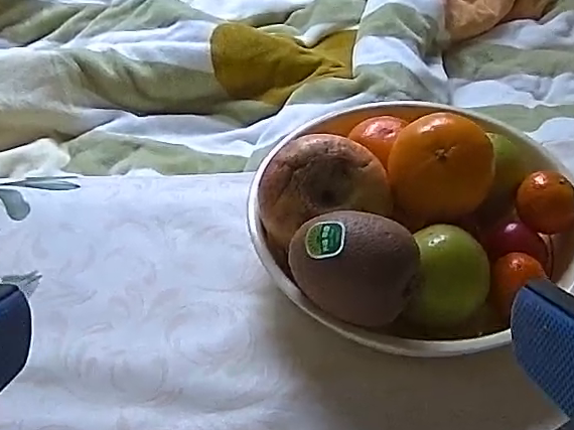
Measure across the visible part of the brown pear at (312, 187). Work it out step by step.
Physical size: about 6.7 cm
Opposite edges: (258, 208), (378, 162)
Apparent size = sqrt((378 - 258)^2 + (208 - 162)^2) = 129 px
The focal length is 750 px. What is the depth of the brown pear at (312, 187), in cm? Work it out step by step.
Depth = focal length * physical size / apparent size = 750 * 6.7 / 129 = 39.0 cm
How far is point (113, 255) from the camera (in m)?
0.429
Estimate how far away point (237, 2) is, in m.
1.038
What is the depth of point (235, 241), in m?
0.438
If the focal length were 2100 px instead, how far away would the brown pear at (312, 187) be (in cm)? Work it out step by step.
Depth = focal length * physical size / apparent size = 2100 * 6.7 / 129 = 109.1 cm
